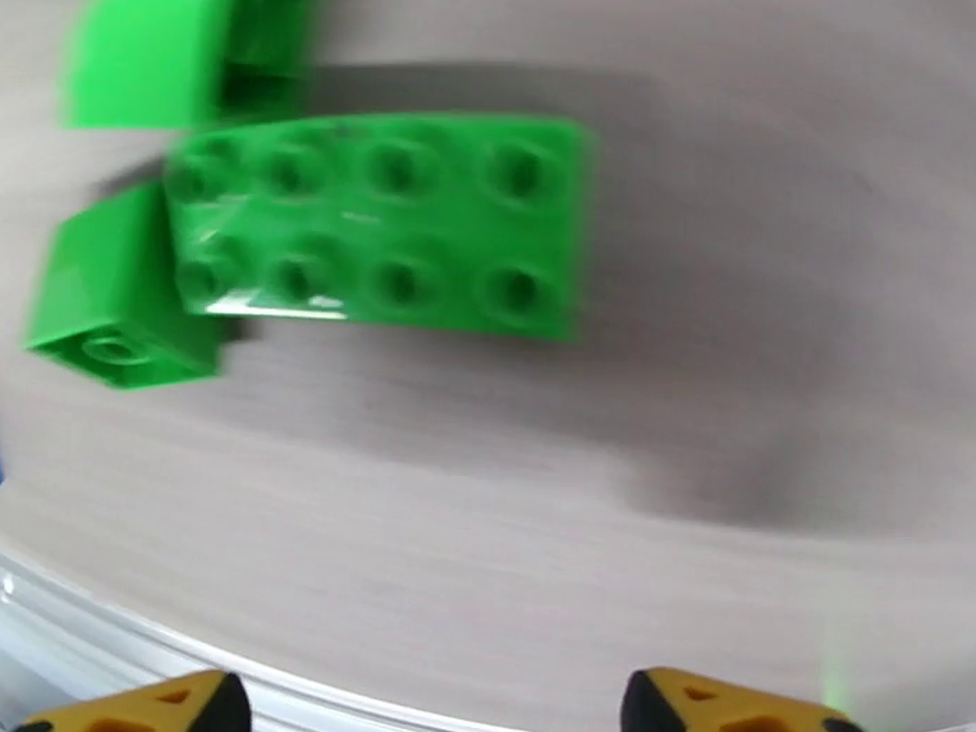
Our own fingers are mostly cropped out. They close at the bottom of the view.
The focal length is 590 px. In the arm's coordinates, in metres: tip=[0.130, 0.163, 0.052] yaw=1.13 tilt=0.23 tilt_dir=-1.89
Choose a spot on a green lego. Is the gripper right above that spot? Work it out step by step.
Green lego: pixel (177, 57)
Spot straight below the gripper: (500, 544)
Gap right in the image ≈ -0.040 m
Gap up in the image ≈ 0.099 m
Image right, in the arm's axes = (cos(yaw), sin(yaw)) = (cos(1.13), sin(1.13)) = (0.427, 0.904)
Image up, in the arm's axes = (-sin(yaw), cos(yaw)) = (-0.904, 0.427)
Move = gap right * image right + gap up * image up = -0.040 * (0.427, 0.904) + 0.099 * (-0.904, 0.427) = (-0.107, 0.006) m
Target = tip + move = (0.130, 0.163) + (-0.107, 0.006) = (0.023, 0.169) m
Distance to move = sqrt((-0.107)^2 + 0.006^2) = 0.107 m
Lined up (within 0.02 m)? 0.107 >= 0.02, so no
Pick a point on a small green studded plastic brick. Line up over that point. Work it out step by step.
Small green studded plastic brick: pixel (386, 219)
Spot straight below the gripper: (500, 544)
Gap right in the image ≈ -0.014 m
Gap up in the image ≈ 0.073 m
Image right, in the arm's axes = (cos(yaw), sin(yaw)) = (cos(1.13), sin(1.13)) = (0.427, 0.904)
Image up, in the arm's axes = (-sin(yaw), cos(yaw)) = (-0.904, 0.427)
Move = gap right * image right + gap up * image up = -0.014 * (0.427, 0.904) + 0.073 * (-0.904, 0.427) = (-0.072, 0.019) m
Target = tip + move = (0.130, 0.163) + (-0.072, 0.019) = (0.058, 0.182) m
Distance to move = sqrt((-0.072)^2 + 0.019^2) = 0.074 m
Lined up already (within 0.02 m)? 0.074 >= 0.02, so no
